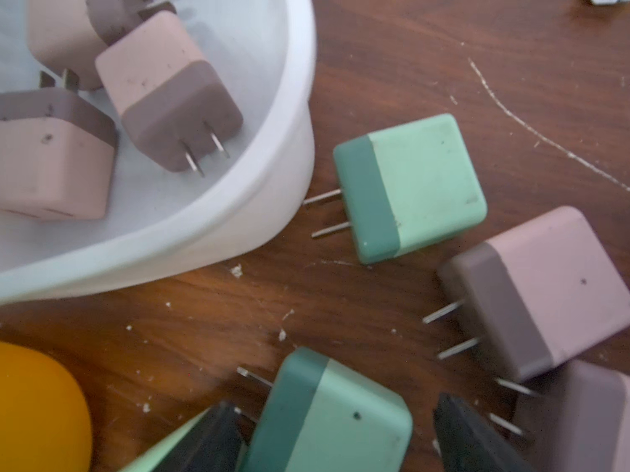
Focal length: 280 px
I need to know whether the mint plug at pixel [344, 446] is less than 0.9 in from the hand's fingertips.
Yes

